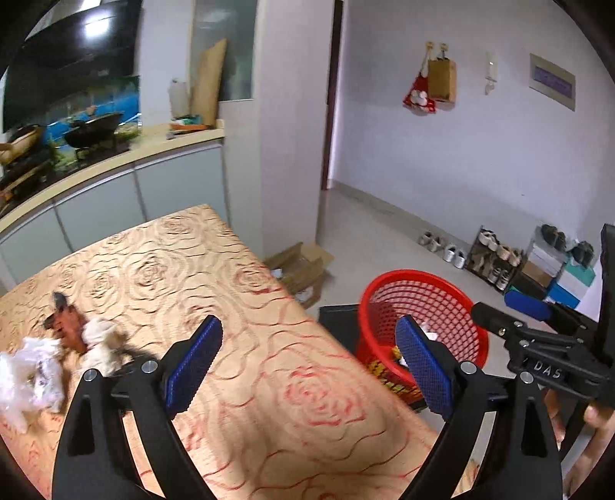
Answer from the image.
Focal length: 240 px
In terms of distance to the camera, between the surface at (441,350) and the surface at (153,233) the larger belongs to the surface at (153,233).
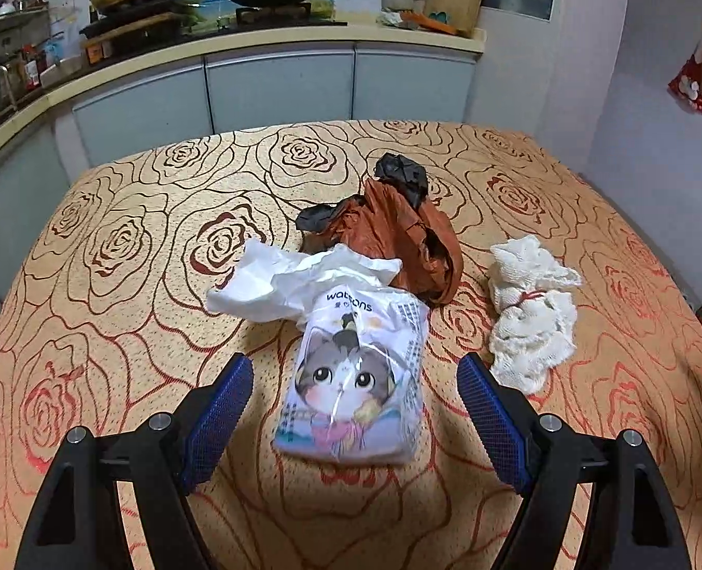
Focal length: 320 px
In terms of distance to the camera, between the surface at (190,328) and the surface at (515,90) the larger belongs to the surface at (515,90).
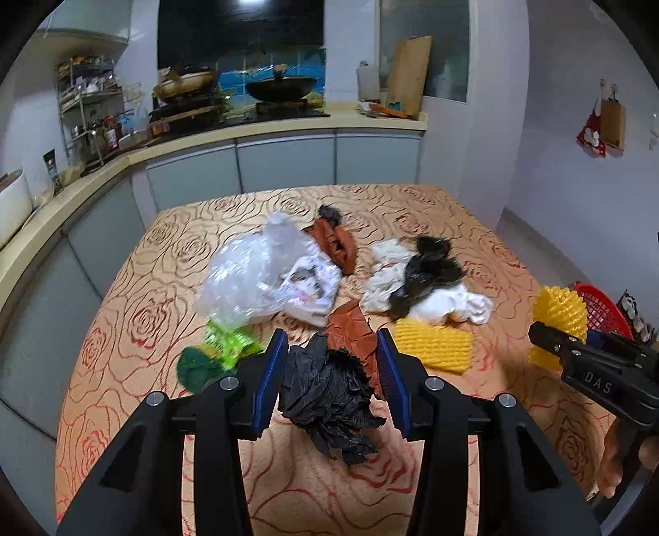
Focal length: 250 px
In terms of distance to the camera, between the surface at (477,157) and the surface at (517,224) the larger belongs to the surface at (517,224).
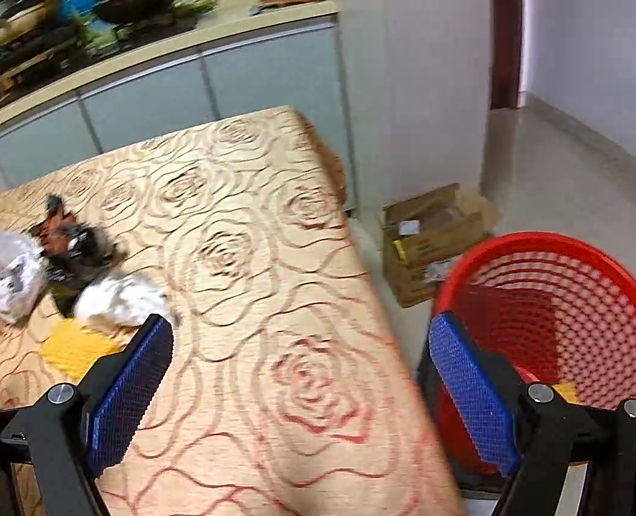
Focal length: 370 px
In terms of distance to the camera, between the surface at (55,298) and the surface at (96,159) the larger belongs to the surface at (96,159).
